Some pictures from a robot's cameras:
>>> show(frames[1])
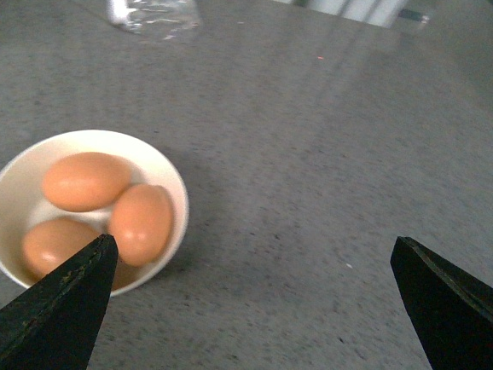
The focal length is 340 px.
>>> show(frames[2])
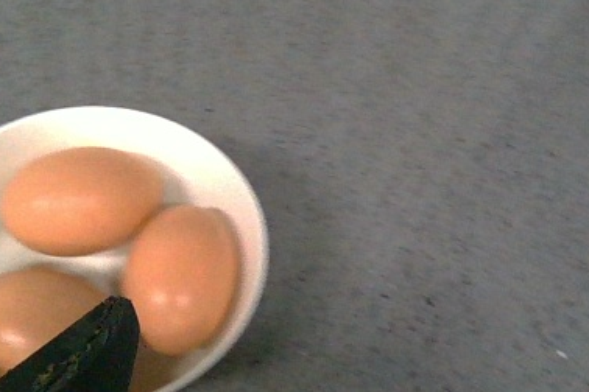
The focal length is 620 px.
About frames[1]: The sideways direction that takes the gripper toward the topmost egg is left.
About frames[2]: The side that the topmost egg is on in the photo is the left.
